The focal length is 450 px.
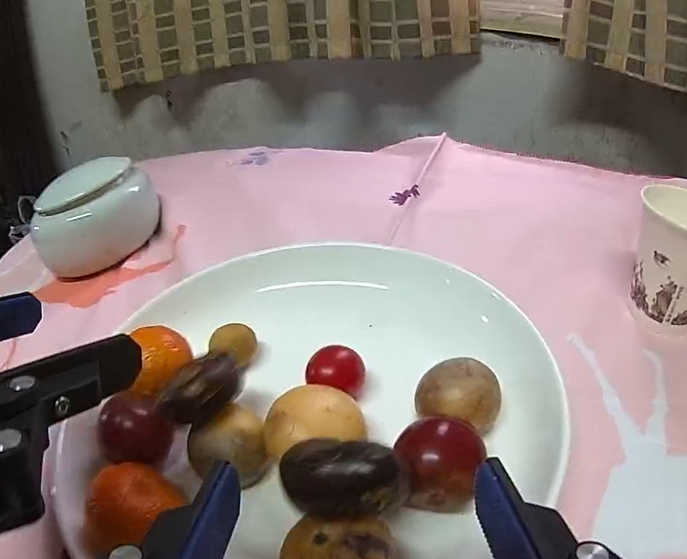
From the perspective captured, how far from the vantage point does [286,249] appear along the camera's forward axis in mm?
304

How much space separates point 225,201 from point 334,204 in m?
0.116

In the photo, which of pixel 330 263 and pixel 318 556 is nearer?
pixel 318 556

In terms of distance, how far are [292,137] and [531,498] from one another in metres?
0.984

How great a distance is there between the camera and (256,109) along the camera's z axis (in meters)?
1.001

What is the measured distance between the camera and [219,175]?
0.503 m

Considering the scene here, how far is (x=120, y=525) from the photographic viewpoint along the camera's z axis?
0.139 meters

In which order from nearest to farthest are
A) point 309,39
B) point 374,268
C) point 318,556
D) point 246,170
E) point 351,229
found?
point 318,556, point 374,268, point 351,229, point 246,170, point 309,39

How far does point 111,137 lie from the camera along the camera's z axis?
3.814ft

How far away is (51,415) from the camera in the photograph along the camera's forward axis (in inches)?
3.59

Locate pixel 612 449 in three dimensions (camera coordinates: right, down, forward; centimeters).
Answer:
(13.4, 8.0, 18.1)

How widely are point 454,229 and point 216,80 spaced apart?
87.6 cm

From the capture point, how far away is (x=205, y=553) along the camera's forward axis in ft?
0.266

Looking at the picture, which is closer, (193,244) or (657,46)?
(193,244)

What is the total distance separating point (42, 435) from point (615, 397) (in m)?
0.253

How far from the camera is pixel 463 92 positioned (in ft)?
2.752

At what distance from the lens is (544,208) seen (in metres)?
0.367

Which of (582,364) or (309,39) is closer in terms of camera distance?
(582,364)

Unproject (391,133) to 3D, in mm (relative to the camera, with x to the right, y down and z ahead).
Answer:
(101, -321, 940)

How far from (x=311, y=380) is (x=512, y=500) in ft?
0.450

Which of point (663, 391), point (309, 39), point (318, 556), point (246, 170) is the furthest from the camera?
point (309, 39)

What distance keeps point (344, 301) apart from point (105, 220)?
241 mm

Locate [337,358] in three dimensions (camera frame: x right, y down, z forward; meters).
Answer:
(-0.003, 0.038, 0.215)
